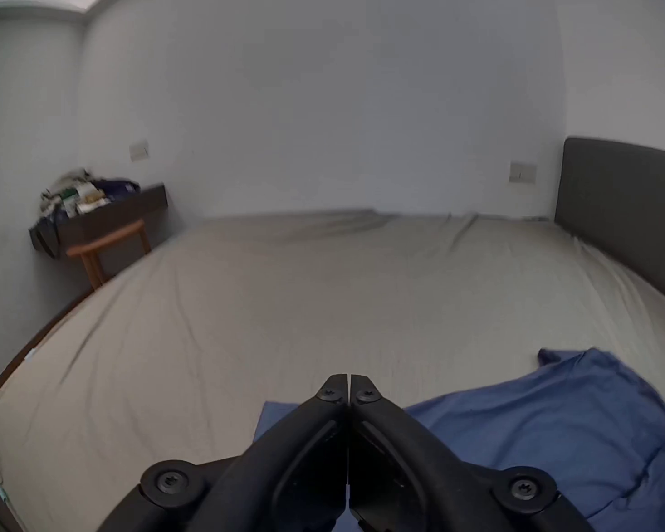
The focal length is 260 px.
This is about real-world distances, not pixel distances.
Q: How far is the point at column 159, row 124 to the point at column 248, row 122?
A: About 60.7 cm
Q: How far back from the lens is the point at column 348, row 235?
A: About 96.8 cm
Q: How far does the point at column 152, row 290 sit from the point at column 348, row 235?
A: About 70.3 cm
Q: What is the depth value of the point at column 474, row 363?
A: About 37.9 cm
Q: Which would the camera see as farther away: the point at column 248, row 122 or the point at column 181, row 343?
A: The point at column 248, row 122
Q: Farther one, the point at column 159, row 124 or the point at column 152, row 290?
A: The point at column 159, row 124
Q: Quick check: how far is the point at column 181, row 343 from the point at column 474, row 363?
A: About 56.4 cm
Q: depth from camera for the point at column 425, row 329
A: About 47.4 cm
